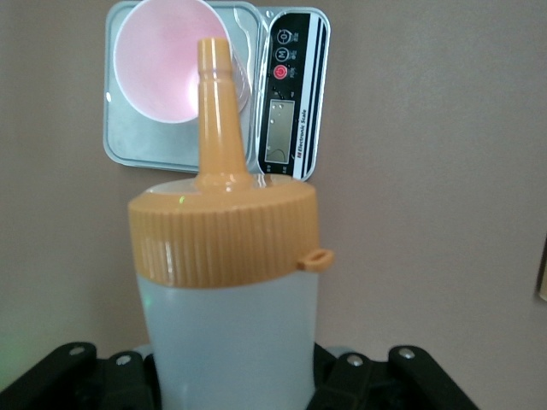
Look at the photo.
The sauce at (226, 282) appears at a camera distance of 0.08 m.
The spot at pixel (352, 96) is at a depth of 0.29 m.
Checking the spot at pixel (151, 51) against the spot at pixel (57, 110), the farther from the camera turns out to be the spot at pixel (57, 110).
